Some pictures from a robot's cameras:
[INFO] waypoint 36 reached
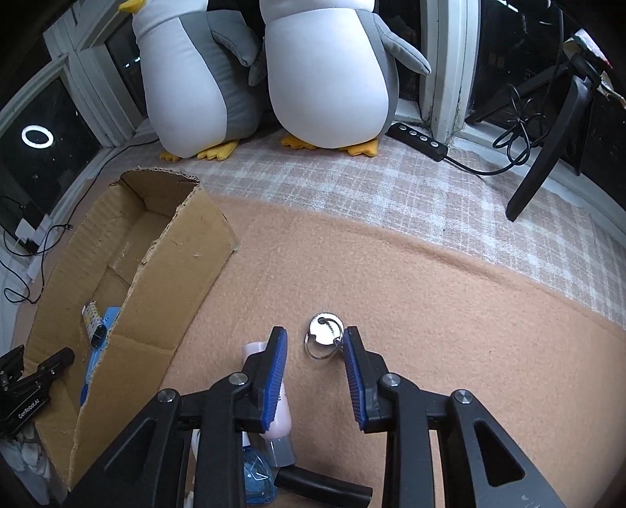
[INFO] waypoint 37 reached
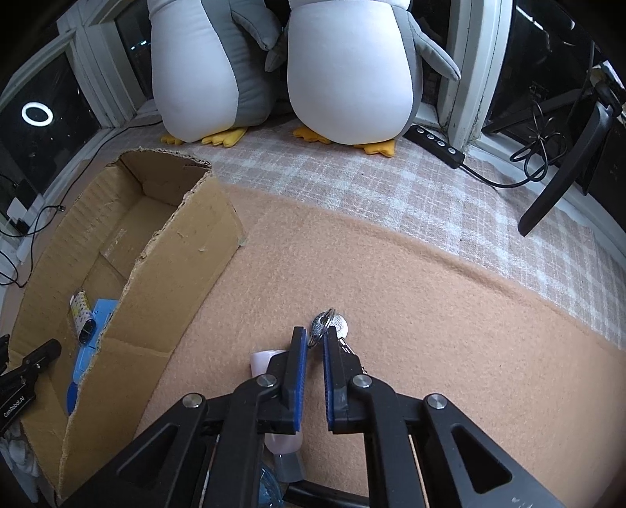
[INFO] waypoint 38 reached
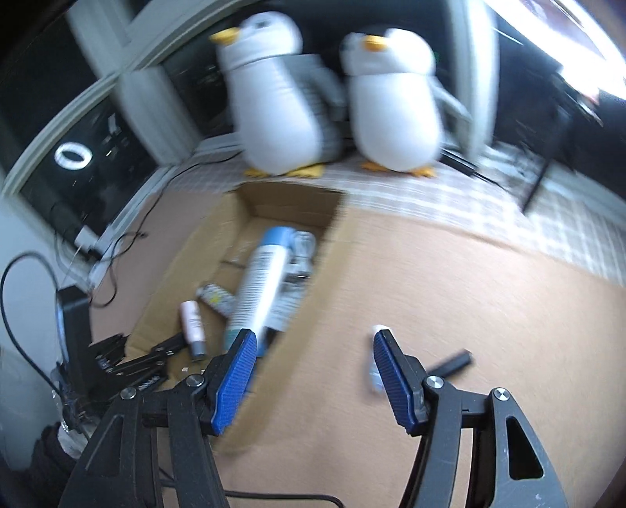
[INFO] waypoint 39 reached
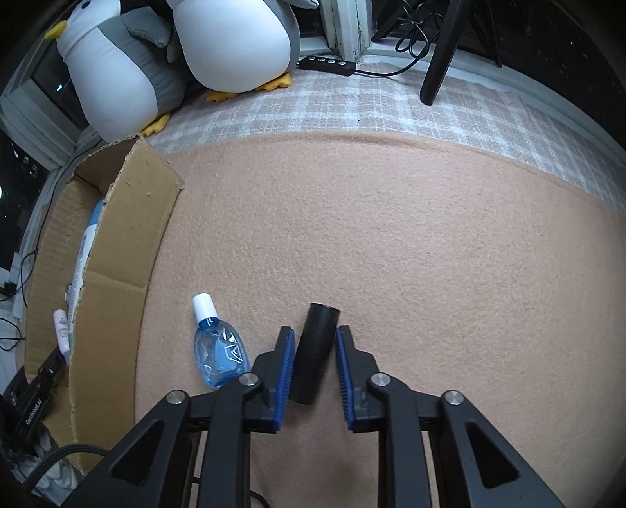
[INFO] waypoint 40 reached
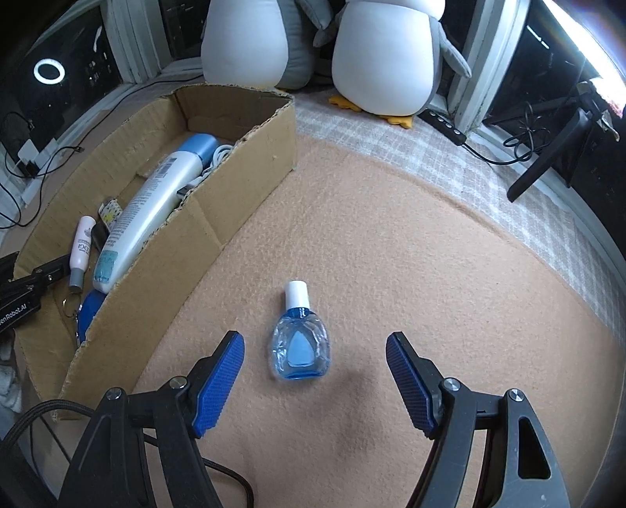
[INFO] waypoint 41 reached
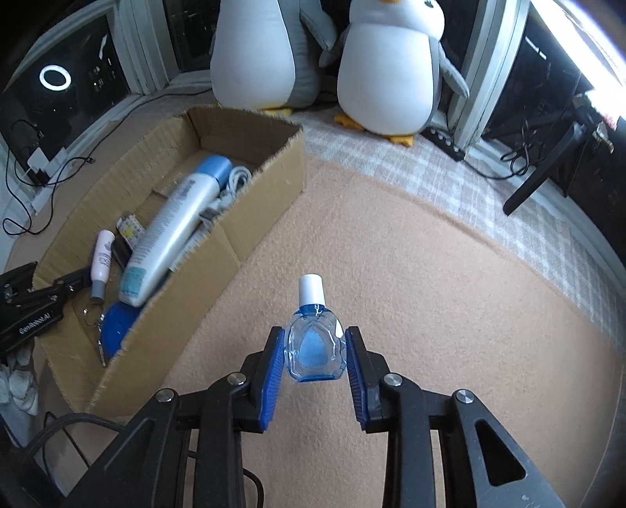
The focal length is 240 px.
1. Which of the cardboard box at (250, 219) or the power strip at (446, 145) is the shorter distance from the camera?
The cardboard box.
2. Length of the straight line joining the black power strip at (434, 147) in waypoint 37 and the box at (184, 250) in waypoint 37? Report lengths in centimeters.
23.8 centimetres.
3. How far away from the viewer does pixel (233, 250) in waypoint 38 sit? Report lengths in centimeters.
30.5 centimetres.
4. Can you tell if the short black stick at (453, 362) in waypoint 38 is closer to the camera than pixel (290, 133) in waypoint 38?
Yes.
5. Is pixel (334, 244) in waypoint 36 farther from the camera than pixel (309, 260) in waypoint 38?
No.
